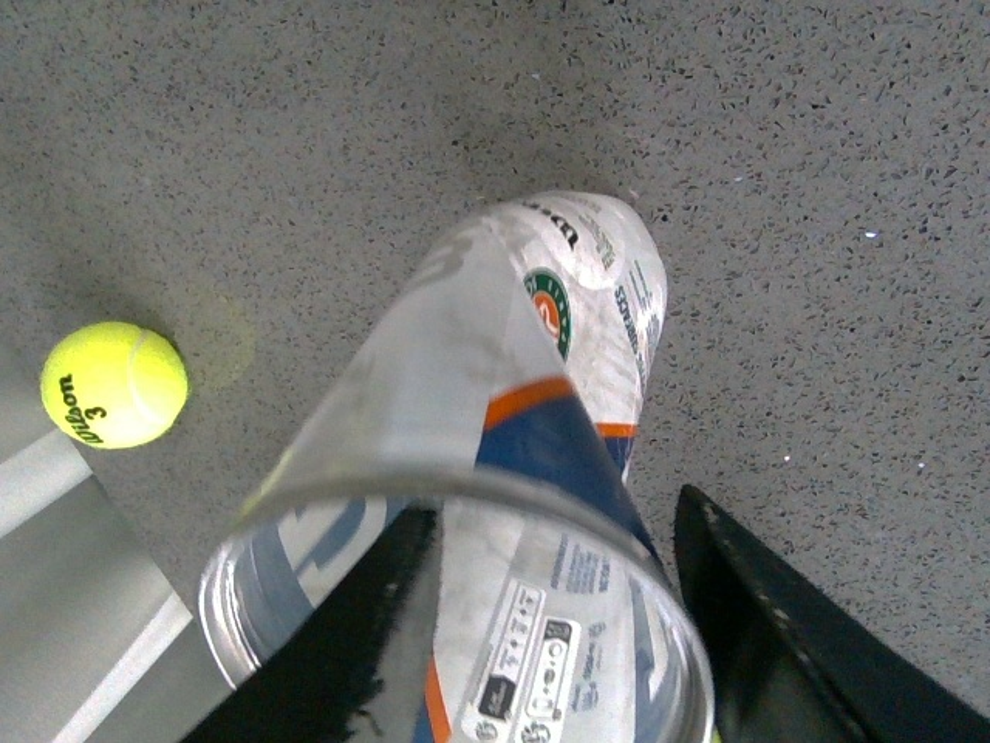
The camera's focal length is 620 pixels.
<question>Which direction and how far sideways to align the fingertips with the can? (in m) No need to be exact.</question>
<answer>left 0.01 m</answer>
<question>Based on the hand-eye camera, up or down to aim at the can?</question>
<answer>up</answer>
